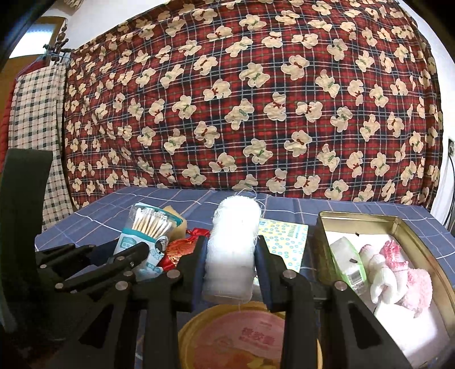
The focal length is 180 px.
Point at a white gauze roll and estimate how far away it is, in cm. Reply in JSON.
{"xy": [229, 262], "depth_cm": 9.9}
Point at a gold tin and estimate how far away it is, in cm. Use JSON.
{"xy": [353, 223], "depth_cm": 26.4}
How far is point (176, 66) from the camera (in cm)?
39.5
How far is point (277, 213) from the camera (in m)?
0.388
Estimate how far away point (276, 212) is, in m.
0.391
